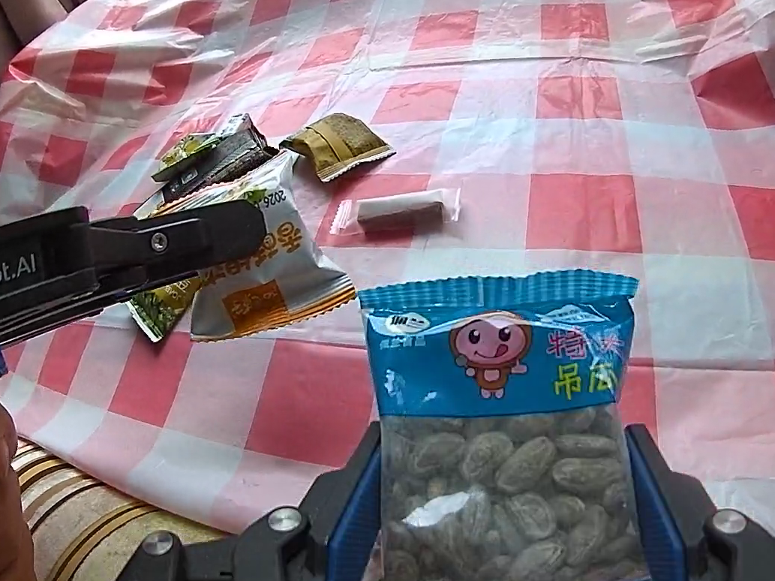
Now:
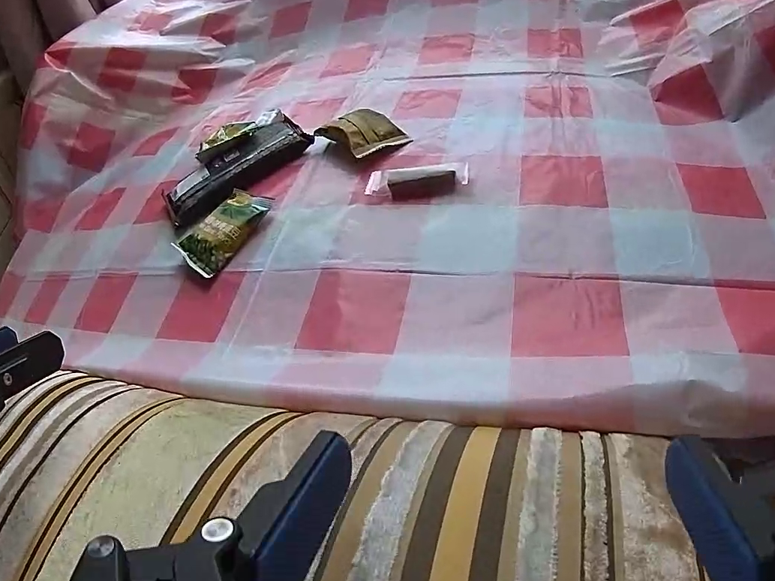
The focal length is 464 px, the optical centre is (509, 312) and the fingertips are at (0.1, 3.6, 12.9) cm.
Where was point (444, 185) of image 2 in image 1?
[428, 220]
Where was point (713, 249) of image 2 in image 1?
out of view
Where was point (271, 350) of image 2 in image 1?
[220, 447]
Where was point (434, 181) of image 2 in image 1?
[416, 215]
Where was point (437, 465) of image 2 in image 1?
out of view
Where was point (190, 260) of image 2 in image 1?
[138, 315]
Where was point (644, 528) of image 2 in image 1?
out of view
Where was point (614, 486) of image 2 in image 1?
out of view
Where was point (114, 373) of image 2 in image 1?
[68, 456]
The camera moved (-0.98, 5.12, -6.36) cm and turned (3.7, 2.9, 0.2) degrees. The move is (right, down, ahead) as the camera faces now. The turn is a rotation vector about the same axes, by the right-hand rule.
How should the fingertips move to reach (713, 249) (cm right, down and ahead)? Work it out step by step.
Match in image 1: out of view, so can't triangulate
Depth by eye ≈ 25.8 cm
Right of the camera ≈ 12.3 cm
Down from the camera ≈ -3.8 cm
Offset = (right, down, depth) - fingertips = (12.3, -3.8, 25.8) - (0.1, 3.6, 12.9) = (12.2, -7.4, 12.9) cm
Would the fingertips close on that exact spot? no
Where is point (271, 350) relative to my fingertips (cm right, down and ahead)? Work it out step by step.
Match in image 1: (220, 447)
Lens distortion: too large to triangulate
Depth by eye ≈ 22.2 cm
Right of the camera ≈ -12.6 cm
Down from the camera ≈ 2.0 cm
Offset = (right, down, depth) - fingertips = (-12.6, 2.0, 22.2) - (0.1, 3.6, 12.9) = (-12.7, -1.6, 9.3) cm
Would the fingertips close on that exact spot? no
